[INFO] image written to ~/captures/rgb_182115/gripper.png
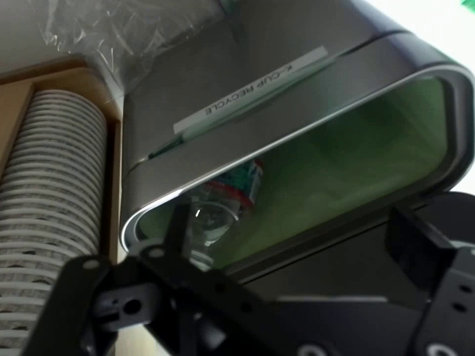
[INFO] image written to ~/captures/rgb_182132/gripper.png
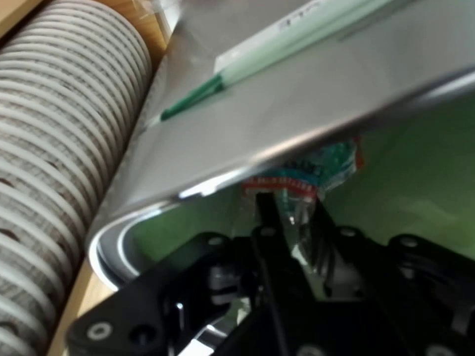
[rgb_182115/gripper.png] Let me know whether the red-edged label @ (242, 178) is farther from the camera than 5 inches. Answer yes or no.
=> Yes.
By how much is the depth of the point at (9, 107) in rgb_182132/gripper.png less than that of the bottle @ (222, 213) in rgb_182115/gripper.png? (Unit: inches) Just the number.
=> 4.9
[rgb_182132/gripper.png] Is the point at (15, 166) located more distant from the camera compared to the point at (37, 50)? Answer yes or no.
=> No.
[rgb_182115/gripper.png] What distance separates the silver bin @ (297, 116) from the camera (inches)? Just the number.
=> 8.6
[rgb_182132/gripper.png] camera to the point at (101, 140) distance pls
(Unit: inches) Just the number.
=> 7.3
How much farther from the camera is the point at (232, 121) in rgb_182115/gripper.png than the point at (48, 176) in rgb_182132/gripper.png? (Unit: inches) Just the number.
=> 3.6
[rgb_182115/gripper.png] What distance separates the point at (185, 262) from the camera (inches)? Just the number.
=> 4.2
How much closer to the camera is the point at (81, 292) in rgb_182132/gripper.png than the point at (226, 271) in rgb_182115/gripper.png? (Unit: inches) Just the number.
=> 6.3
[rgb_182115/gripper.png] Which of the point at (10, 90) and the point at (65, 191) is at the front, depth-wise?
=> point at (65, 191)
